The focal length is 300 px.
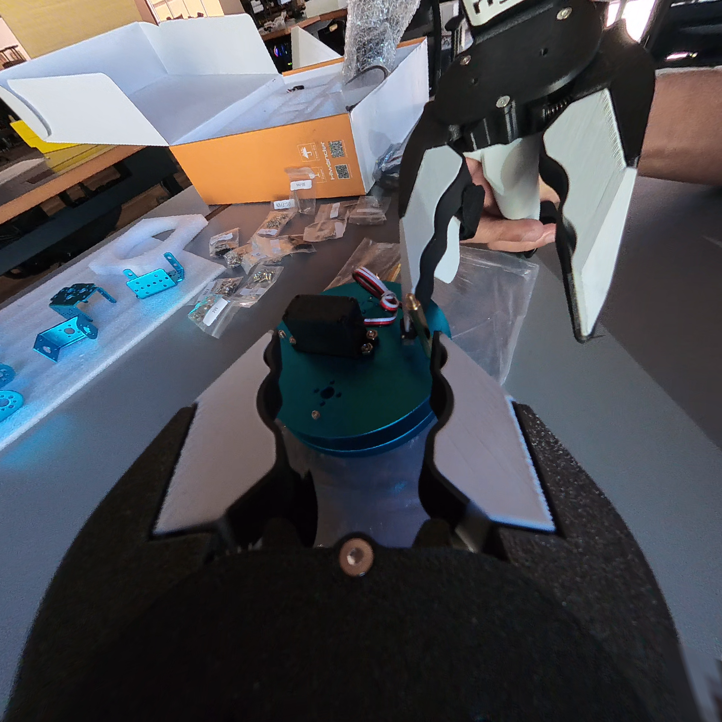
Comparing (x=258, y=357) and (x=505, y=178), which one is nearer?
(x=258, y=357)

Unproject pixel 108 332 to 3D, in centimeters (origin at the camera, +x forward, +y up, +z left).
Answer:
(32.6, 3.1, 27.2)

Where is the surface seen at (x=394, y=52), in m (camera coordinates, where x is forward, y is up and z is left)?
(0.451, 0.459, -0.050)

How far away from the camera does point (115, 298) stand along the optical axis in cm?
36.6

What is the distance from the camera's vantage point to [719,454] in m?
0.149

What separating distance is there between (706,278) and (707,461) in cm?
14.1

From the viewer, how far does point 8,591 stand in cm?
18.6

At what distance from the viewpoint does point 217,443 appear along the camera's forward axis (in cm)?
7.7

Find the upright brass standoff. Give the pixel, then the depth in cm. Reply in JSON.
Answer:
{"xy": [417, 318], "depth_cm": 15.0}

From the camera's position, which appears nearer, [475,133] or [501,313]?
[475,133]

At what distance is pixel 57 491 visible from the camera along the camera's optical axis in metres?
0.222

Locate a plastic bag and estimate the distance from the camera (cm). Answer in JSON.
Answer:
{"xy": [492, 296], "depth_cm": 23.9}

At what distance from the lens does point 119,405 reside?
262mm

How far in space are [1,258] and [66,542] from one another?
112.4cm

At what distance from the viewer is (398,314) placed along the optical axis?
0.185m

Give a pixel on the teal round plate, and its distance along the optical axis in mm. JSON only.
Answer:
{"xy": [351, 395], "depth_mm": 163}

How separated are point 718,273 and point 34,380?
587 mm

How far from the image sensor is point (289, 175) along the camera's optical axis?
0.394 m

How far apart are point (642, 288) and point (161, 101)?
2.617ft

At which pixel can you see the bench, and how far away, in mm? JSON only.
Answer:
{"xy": [625, 410], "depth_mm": 170}

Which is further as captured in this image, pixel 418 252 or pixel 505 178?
pixel 505 178
